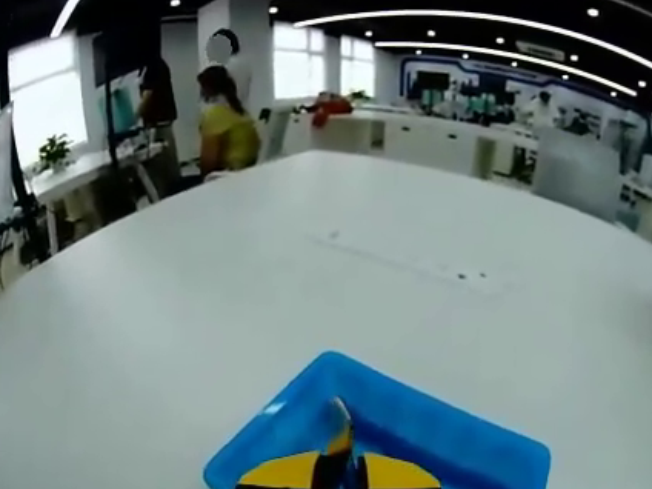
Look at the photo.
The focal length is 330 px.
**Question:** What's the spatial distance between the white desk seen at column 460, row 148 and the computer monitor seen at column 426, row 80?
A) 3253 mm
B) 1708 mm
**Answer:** A

